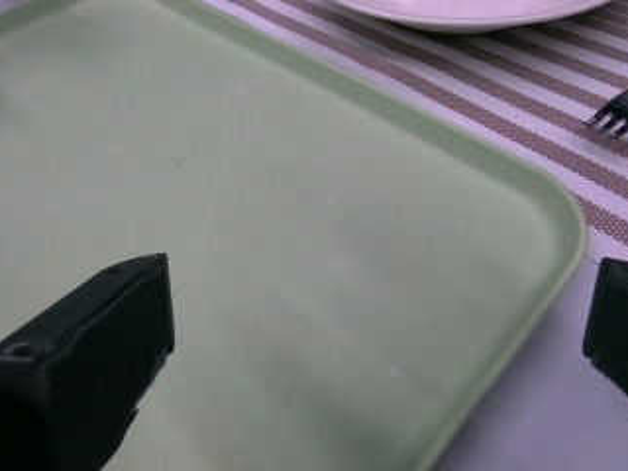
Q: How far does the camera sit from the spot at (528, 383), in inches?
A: 5.2 inches.
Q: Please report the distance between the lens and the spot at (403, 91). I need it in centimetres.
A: 22.3 centimetres.
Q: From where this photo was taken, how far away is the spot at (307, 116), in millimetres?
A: 217 millimetres.
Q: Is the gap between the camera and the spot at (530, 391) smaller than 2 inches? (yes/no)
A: No.
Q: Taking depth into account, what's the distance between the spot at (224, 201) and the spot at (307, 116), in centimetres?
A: 6.3 centimetres.
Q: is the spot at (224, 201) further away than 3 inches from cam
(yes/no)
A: Yes.
